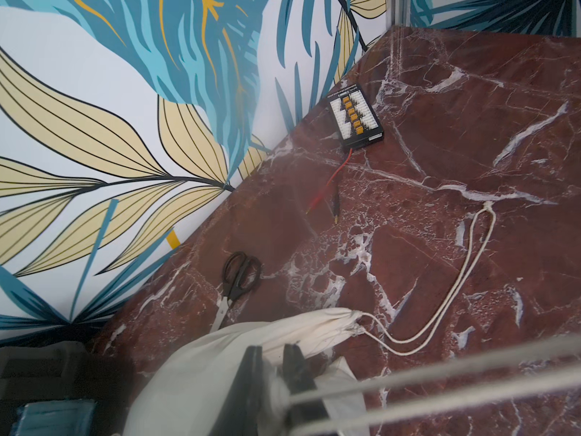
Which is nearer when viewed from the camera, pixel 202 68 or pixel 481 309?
pixel 481 309

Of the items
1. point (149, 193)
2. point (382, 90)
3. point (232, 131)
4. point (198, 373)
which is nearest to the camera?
point (198, 373)

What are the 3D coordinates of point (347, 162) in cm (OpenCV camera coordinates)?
(9.7, -8.9, 43.2)

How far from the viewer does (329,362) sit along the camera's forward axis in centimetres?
29.7

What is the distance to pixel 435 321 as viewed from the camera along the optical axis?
0.29 m

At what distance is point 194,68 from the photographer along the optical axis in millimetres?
357

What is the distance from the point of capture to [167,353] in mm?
364

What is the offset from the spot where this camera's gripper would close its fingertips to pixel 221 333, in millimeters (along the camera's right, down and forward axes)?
(-74, 77, 187)

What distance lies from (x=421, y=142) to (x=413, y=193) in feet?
0.30

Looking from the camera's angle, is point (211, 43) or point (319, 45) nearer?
point (211, 43)

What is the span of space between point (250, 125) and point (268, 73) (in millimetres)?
91

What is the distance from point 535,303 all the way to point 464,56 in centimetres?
40.8

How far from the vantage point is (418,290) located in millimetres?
309

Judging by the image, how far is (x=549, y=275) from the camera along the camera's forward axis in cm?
28.1

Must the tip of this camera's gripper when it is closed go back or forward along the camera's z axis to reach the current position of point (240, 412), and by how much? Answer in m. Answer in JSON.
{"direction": "back", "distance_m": 0.033}

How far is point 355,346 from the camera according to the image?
299mm

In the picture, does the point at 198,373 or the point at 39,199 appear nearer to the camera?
the point at 198,373

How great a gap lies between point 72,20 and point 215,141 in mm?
222

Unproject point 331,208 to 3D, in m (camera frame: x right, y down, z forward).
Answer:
(0.064, -0.015, 0.400)

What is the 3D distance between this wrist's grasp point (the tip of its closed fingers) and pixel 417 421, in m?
0.25

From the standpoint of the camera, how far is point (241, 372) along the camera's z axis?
0.252 ft

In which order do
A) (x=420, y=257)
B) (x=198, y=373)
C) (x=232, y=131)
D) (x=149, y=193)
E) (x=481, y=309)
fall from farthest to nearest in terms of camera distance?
(x=232, y=131), (x=149, y=193), (x=420, y=257), (x=481, y=309), (x=198, y=373)

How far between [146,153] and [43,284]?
238mm

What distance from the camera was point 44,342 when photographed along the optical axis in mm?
372

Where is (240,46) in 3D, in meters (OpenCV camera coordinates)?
(-0.083, -0.260, 0.390)

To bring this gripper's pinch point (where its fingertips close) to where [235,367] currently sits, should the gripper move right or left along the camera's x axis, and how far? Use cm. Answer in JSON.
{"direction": "left", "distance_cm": 4.6}

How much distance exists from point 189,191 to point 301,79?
1.024ft
